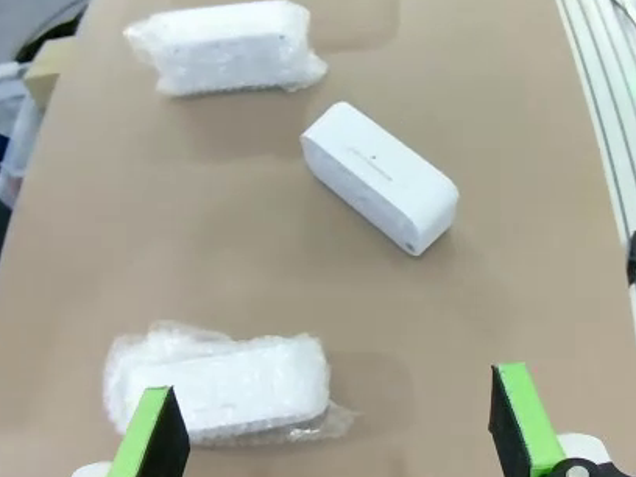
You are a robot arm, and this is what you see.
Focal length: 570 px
Input: Which is nearer in depth, the point at x=49, y=222 or the point at x=421, y=173?
Output: The point at x=421, y=173 is in front.
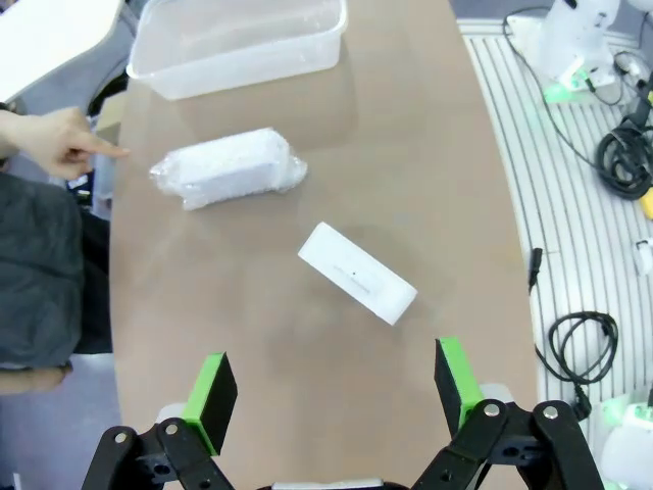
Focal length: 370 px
Input: Which is nearer in depth, the point at x=80, y=54 or the point at x=366, y=29?
Output: The point at x=366, y=29 is in front.
